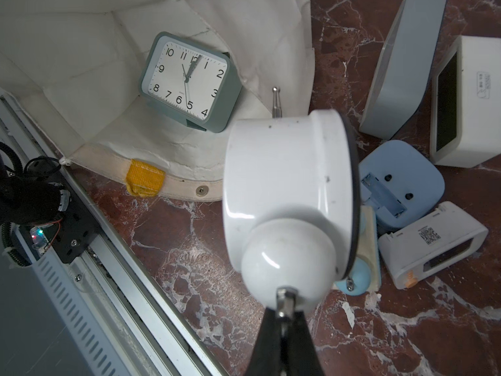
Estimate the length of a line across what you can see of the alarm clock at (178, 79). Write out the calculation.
Actual size ~ 13.2 cm
Edges: (145, 66), (235, 101)
Size in the image = sqrt((235 - 145)**2 + (101 - 66)**2) = 97 px
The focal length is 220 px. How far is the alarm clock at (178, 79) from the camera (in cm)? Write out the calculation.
Depth = focal length * actual size / size in the image = 220 * 13.2 / 97 = 29.9 cm
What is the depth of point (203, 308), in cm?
30.4
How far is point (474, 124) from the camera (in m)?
0.24
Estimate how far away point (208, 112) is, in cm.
29.1
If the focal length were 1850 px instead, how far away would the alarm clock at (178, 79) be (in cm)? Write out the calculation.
Depth = focal length * actual size / size in the image = 1850 * 13.2 / 97 = 251.8 cm
